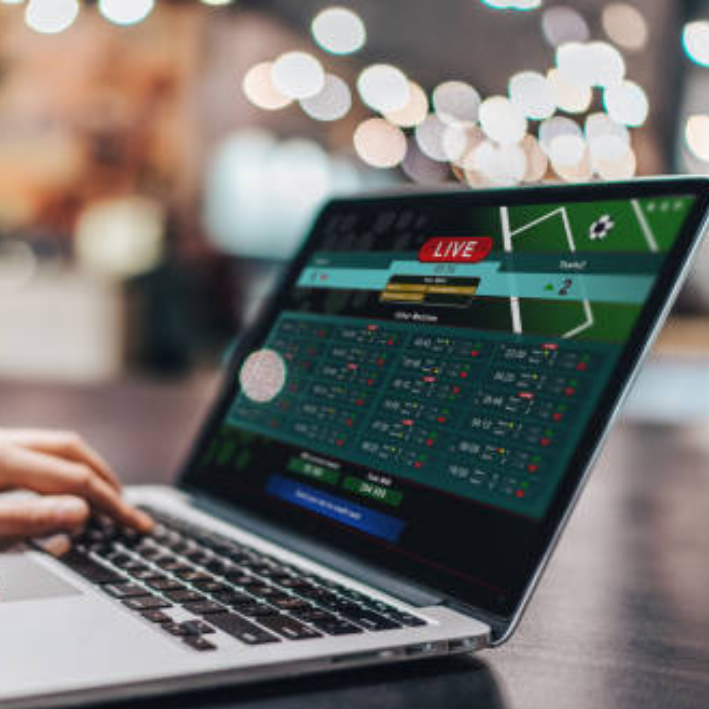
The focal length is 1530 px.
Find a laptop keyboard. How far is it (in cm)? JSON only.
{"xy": [218, 587], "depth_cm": 72.2}
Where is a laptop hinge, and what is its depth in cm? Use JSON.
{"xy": [343, 559], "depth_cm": 78.1}
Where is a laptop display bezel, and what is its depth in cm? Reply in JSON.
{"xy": [602, 410], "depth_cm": 68.8}
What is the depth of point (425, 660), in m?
0.677
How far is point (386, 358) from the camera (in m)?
0.819
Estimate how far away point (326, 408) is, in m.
0.847
